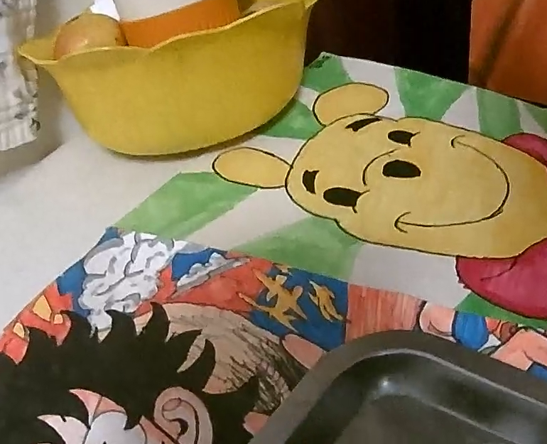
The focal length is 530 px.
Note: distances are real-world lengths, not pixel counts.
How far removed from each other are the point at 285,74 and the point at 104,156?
0.492 feet

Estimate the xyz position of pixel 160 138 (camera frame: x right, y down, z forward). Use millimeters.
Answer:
(-74, -57, 342)

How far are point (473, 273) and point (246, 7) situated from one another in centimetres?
28.6

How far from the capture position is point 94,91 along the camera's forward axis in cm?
31.6

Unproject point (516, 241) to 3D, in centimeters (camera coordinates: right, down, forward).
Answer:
(12.6, 0.6, 25.5)

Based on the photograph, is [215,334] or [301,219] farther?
[301,219]

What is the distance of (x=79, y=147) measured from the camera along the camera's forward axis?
0.416m

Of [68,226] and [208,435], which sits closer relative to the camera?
[208,435]

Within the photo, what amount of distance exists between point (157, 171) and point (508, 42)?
45.0 centimetres

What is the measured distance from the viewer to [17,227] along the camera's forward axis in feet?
1.097

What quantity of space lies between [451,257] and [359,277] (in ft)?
0.160

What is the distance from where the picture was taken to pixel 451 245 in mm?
254

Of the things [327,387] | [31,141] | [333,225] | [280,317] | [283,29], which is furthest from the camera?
[31,141]

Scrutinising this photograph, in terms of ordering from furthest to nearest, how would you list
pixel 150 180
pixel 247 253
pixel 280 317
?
pixel 150 180
pixel 247 253
pixel 280 317

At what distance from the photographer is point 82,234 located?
31.1 cm

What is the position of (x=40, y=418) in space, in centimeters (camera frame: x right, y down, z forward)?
(-10.4, 7.9, 20.2)

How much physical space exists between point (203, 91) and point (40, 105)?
160 millimetres

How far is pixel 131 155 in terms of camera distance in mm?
387

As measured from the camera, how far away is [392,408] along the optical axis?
18.0 centimetres

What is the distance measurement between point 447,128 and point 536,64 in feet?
1.005

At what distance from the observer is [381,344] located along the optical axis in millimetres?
192

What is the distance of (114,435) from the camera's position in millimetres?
192

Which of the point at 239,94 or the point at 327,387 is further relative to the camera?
the point at 239,94
